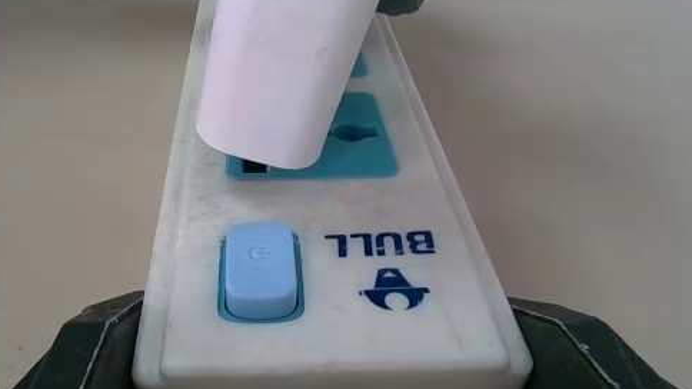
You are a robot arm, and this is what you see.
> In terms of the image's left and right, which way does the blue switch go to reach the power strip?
Right
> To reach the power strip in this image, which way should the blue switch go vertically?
Down
